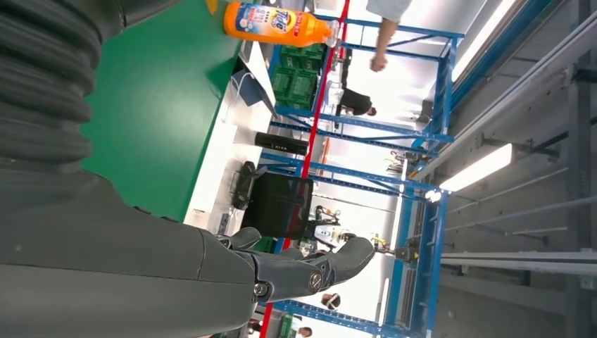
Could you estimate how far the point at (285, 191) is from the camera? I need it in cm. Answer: That's 215.6 centimetres.
